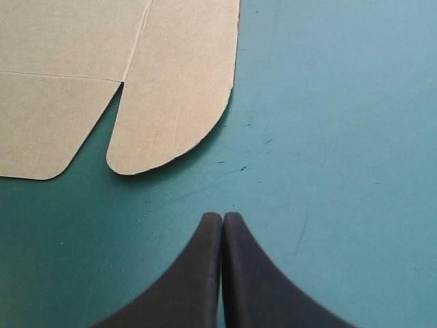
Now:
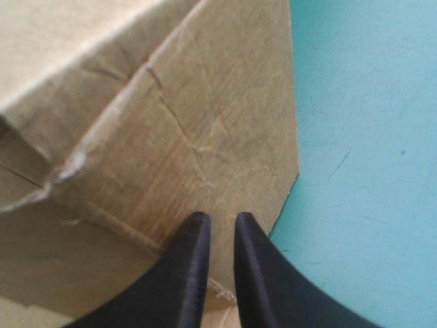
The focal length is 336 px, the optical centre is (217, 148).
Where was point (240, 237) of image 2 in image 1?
on the gripper
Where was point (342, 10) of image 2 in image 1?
out of view
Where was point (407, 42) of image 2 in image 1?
out of view
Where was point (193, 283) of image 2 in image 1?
on the gripper
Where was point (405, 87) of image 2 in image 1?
out of view
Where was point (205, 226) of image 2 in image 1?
on the gripper
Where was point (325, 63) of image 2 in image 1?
out of view
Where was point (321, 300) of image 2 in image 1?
on the gripper
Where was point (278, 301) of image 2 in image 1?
on the gripper
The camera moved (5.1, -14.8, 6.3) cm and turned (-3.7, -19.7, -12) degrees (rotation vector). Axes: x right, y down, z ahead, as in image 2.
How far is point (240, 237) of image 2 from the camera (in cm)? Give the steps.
In image 1: it moves with the camera, so can't triangulate
Depth ≈ 10.1 cm
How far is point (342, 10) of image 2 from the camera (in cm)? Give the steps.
In image 1: out of view, so can't triangulate
Depth ≈ 30.2 cm
